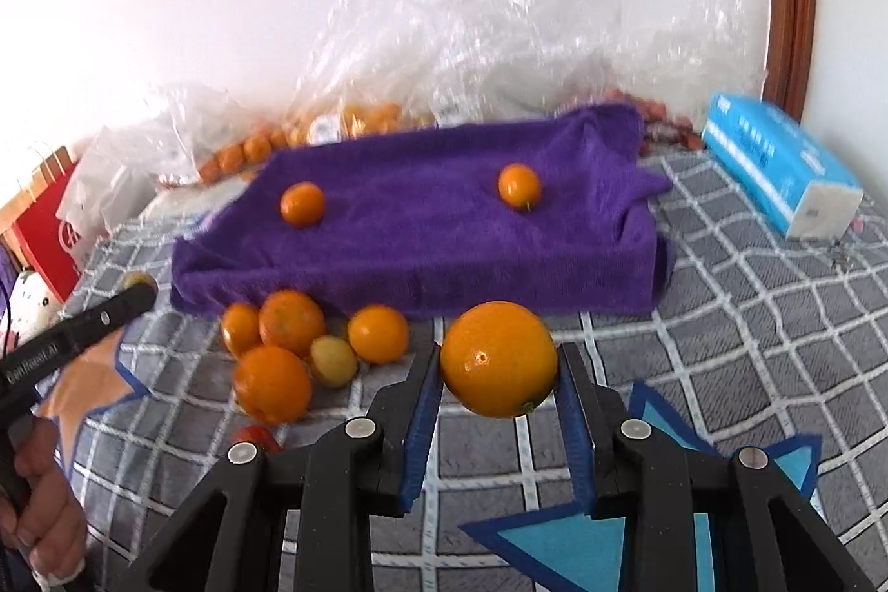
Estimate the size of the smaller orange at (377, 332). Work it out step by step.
True size ≈ 3.1 cm
Edge pixels: (377, 305), (377, 364)
Size in the image = 364 - 305 = 59 px
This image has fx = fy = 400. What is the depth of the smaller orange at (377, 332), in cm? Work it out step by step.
Depth = focal length * true size / size in the image = 400 * 3.1 / 59 = 21.0 cm
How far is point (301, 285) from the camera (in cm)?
21.8
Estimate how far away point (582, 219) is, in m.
0.29
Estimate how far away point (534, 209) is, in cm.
30.1
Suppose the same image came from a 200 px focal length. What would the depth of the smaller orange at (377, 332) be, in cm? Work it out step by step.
Depth = focal length * true size / size in the image = 200 * 3.1 / 59 = 10.5 cm
